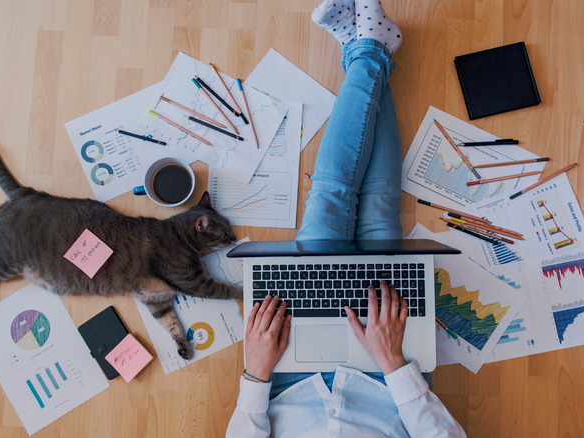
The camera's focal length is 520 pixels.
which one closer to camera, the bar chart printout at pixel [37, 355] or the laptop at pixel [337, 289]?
the laptop
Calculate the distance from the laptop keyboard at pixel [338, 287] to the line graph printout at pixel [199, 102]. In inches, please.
about 22.0 inches
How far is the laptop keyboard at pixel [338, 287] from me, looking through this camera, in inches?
about 38.9 inches
